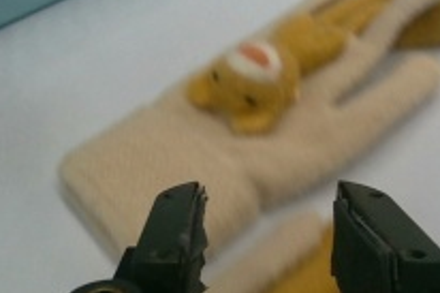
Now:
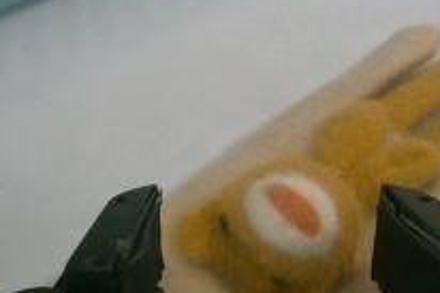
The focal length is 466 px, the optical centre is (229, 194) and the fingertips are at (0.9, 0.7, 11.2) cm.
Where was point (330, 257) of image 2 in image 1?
[277, 83]
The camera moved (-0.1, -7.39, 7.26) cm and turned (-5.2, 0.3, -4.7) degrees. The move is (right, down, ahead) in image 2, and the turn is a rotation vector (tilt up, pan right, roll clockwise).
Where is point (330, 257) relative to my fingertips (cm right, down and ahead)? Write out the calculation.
Match in image 1: (277, 83)
Lens distortion: small
Corrected for the turn = (277, 83) rotated by (5.2, -0.3, 4.7) degrees = (287, 42)
Disparity in y = 42 - 257 = -215 px
Pixels from centre = 42 - 194 = -152 px
Depth = (focal length · move down - pixels from centre · move ahead) / disparity = (466 · (-7.39) - (-152) · 7.26) / (-215) = (-3443.74 - (-1103.52)) / (-215) = -2340.22 / (-215) = 10.9 cm
Right of the camera = (x - centre x) · depth / focal length = (330 - 229) · 10.9 / 466 = 2.4 cm
Down from the camera = (y - centre y) · depth / focal length = (257 - 194) · 10.9 / 466 = 1.5 cm
Offset = (right, down, depth) - fingertips = (2.4, 1.5, 10.9) - (0.9, 0.7, 11.2) = (1.5, 0.8, -0.3) cm
Between the fingers? yes
